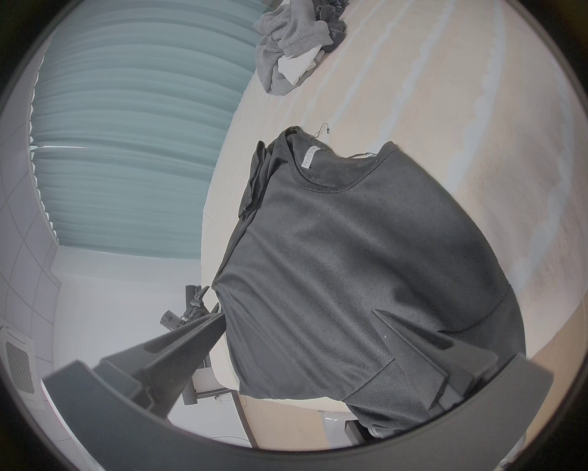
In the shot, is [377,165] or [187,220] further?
[187,220]

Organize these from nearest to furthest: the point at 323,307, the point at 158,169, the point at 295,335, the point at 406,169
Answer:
the point at 406,169 < the point at 323,307 < the point at 295,335 < the point at 158,169

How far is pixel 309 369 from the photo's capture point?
6.13 inches

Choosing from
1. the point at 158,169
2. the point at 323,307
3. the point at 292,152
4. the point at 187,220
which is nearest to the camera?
the point at 323,307

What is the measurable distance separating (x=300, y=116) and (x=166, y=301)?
2.729 metres

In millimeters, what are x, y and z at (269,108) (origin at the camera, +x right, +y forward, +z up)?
(-66, 357, 344)

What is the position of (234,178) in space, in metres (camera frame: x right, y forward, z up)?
(-0.208, 0.522, 0.203)

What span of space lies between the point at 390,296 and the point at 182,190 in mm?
1973

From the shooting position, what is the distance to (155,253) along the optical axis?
1.939 meters

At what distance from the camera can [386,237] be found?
0.111 metres

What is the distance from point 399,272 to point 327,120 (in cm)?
19.8

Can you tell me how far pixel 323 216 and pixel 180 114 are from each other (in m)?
1.618

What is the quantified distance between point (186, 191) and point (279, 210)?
70.22 inches

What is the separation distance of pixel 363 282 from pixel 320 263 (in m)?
0.052

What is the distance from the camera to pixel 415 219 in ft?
0.310

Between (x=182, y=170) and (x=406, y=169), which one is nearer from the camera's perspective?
(x=406, y=169)

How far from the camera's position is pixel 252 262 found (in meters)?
0.307

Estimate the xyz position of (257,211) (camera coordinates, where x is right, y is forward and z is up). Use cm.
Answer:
(-7.1, 30.9, 4.8)

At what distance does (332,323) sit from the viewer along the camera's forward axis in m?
0.139

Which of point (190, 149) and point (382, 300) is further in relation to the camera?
point (190, 149)

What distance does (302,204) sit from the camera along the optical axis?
0.199 metres

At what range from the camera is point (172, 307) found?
6.113ft

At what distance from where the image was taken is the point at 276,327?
21.9 cm
